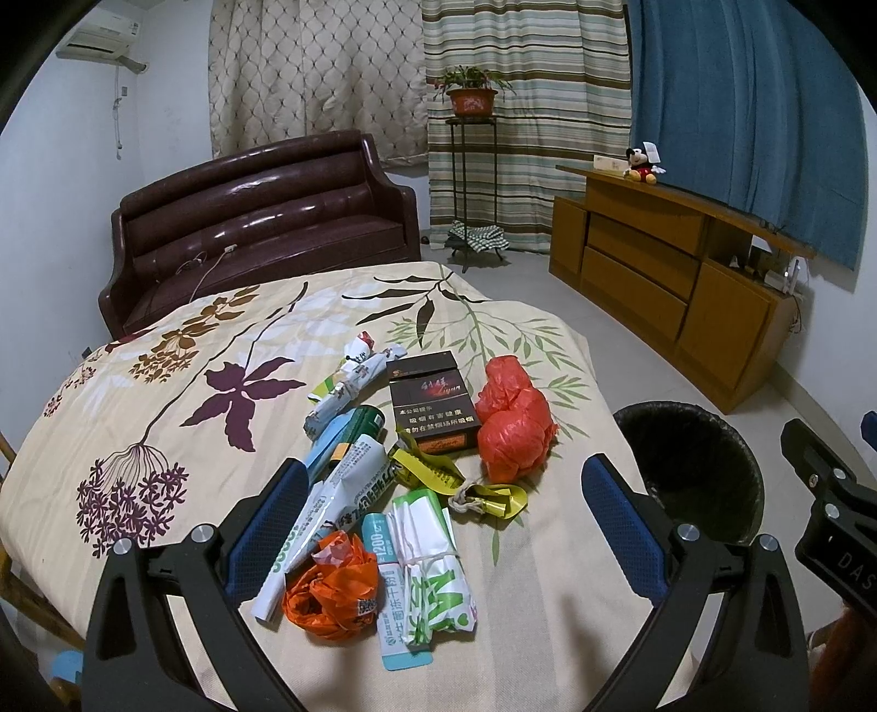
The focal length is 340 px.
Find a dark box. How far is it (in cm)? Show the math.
Location: (432, 406)
Opposite edges: (393, 411), (469, 396)
Span in pixels = √((469 − 393)² + (411 − 396)²) = 77 px
True span ≈ 5.5 cm
Distance from the camera = focal length × true span / span in pixels = 340 × 5.5 / 77 = 24.3 cm
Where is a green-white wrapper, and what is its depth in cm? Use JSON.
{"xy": [438, 570], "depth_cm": 14.0}
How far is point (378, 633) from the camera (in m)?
0.126
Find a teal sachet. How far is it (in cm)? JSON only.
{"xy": [397, 592], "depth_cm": 14.0}
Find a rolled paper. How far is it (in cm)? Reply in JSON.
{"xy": [350, 384], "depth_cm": 25.7}
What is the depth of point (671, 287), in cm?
109.8
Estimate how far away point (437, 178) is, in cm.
213.3
